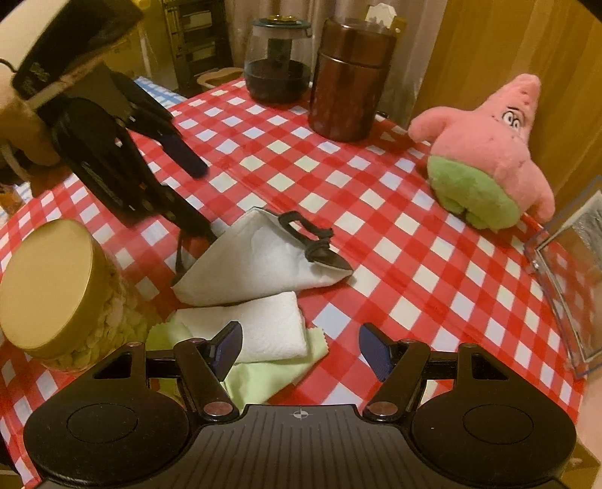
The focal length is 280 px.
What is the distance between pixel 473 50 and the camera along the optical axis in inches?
10.78

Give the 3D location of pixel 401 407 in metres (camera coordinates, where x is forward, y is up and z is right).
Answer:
(0.055, -0.034, 0.023)

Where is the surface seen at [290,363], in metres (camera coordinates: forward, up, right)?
(0.215, -0.083, -0.008)

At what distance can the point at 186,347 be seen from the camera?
90mm

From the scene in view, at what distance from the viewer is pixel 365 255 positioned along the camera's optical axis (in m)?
0.294

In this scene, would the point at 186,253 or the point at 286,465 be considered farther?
the point at 186,253

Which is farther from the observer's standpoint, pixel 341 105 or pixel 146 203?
pixel 341 105

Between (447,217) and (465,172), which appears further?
(447,217)

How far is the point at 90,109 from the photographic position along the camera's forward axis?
115mm

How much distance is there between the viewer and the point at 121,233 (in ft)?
0.933

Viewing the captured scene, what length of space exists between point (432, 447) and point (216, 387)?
0.171 ft

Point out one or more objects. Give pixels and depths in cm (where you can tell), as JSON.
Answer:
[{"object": "brown canister", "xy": [350, 79], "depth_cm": 32.7}, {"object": "dark glass jar", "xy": [278, 60]}, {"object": "clear plastic box", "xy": [568, 278]}, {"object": "gold-lidded jar", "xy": [49, 286]}, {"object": "checked tablecloth", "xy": [376, 226], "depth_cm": 31.9}, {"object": "light green cloth", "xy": [263, 380], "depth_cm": 20.2}]

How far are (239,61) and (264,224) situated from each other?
2.051m

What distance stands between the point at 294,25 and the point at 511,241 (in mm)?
480

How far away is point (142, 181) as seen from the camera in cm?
14.4

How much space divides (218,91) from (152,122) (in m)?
0.378

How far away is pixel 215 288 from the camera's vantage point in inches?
9.11

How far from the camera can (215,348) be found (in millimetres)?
98
